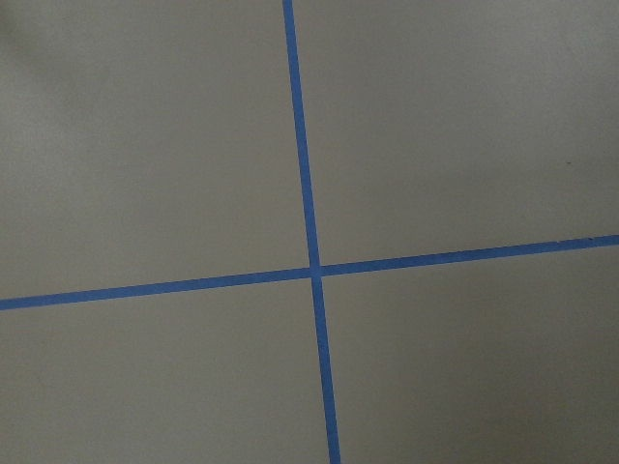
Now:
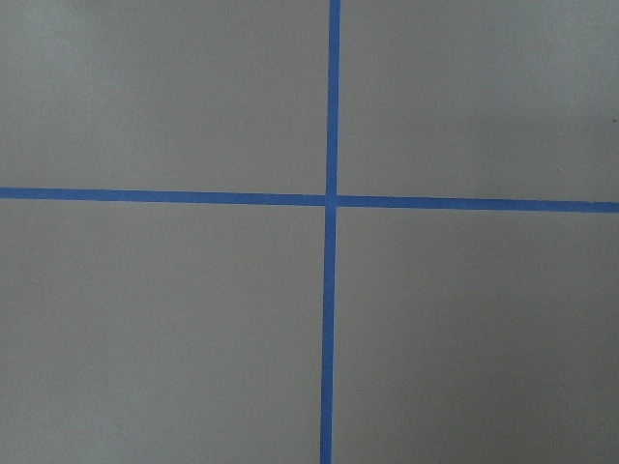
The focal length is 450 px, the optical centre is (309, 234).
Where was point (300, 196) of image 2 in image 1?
[286, 271]
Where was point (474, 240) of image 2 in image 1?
[455, 291]
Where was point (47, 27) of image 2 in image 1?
[36, 145]
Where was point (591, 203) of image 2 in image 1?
[559, 242]
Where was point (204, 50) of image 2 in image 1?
[182, 148]
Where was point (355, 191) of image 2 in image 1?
[337, 260]
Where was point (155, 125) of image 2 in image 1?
[144, 222]
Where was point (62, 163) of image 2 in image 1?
[60, 269]
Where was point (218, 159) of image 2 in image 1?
[205, 247]
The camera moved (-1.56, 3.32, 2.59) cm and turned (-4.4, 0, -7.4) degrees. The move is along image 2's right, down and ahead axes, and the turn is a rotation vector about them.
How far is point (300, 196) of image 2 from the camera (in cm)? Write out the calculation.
Match in image 1: (286, 271)
Lens distortion: small
With the camera's turn undone = (286, 271) rotated by (4.4, 0, 7.4) degrees = (284, 233)
Shift in y = 233 - 196 = 37 px
Pixels from centre = 233 - 234 = -1 px
Depth = (focal length · move down - pixels from centre · move ahead) / shift = (450 · 3.32 - (-1) · 2.59) / 37 = (1494 - (-2.59)) / 37 = 1496.59 / 37 = 40.4 cm
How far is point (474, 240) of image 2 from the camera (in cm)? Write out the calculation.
Match in image 1: (455, 291)
Lens distortion: small
With the camera's turn undone = (455, 291) rotated by (4.4, 0, 7.4) degrees = (448, 274)
Shift in y = 274 - 240 = 34 px
Pixels from centre = 274 - 234 = 40 px
Depth = (focal length · move down - pixels from centre · move ahead) / shift = (450 · 3.32 - 40 · 2.59) / 34 = (1494 - 103.6) / 34 = 1390.4 / 34 = 40.9 cm
